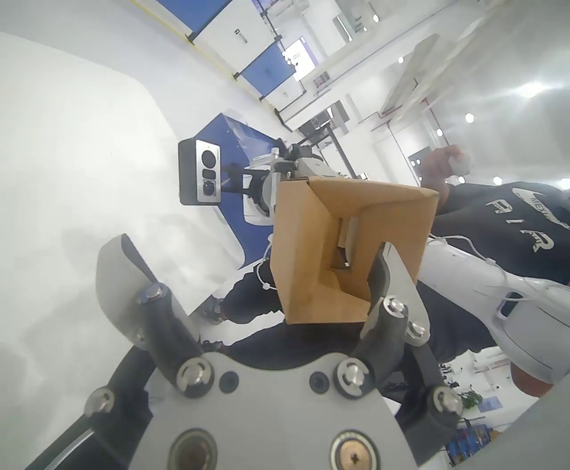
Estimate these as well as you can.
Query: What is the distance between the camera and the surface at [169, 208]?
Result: I'd estimate 18.3 in.
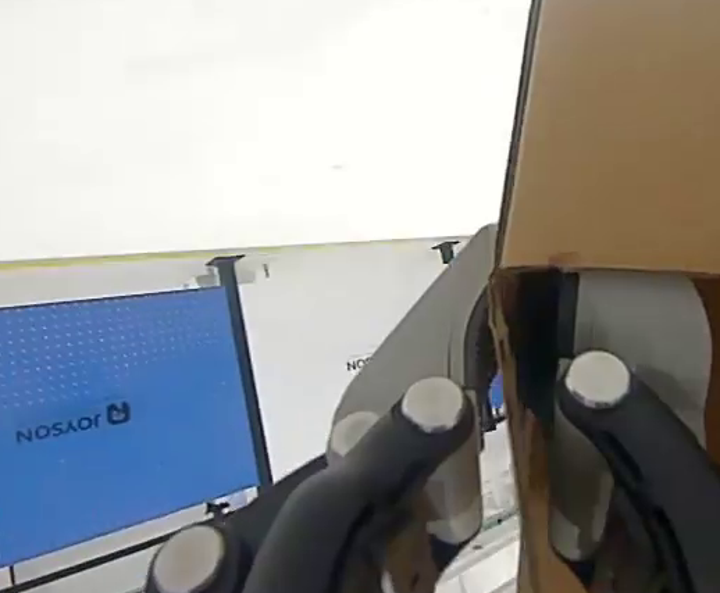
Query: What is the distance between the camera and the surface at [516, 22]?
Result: I'd estimate 11.1 in.
